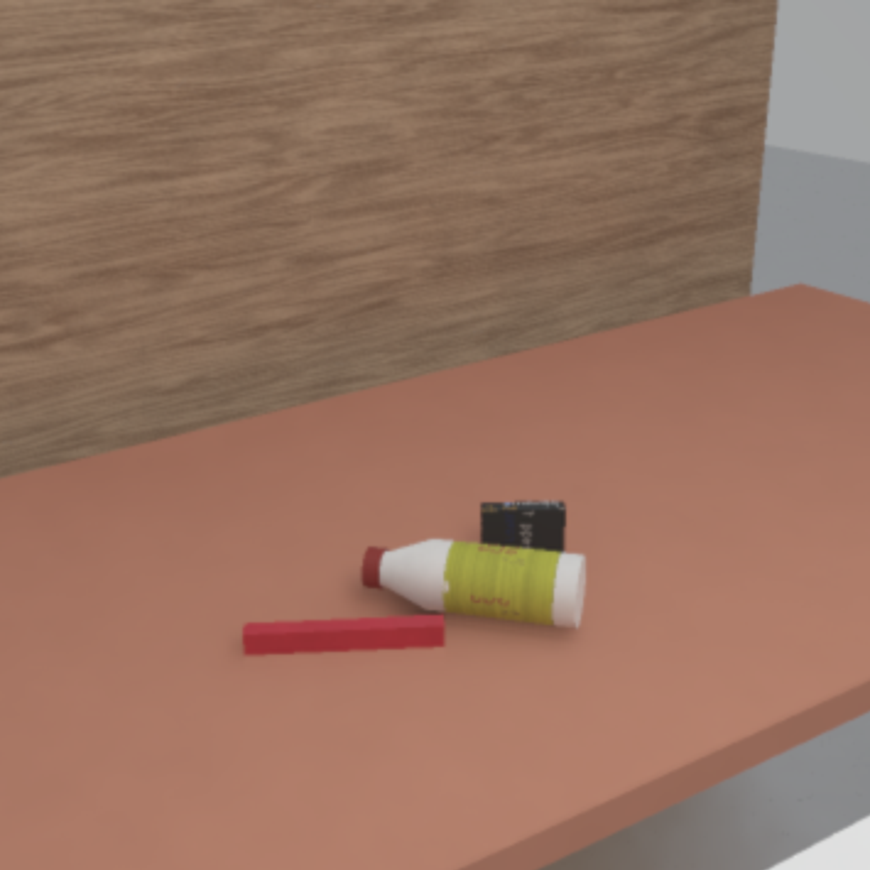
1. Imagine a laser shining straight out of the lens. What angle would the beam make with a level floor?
23°
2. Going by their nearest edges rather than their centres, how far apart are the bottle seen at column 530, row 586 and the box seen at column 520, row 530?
0.056 metres
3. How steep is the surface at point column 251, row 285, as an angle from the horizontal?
90°
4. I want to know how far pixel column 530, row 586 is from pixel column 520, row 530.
0.116 metres
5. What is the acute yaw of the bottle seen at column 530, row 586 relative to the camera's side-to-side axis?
14°
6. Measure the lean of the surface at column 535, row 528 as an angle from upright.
0°
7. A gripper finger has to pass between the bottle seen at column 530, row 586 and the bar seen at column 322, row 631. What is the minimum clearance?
0.014 metres
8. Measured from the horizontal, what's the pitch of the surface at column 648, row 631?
0°
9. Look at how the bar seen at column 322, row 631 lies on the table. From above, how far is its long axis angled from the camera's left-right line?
4°
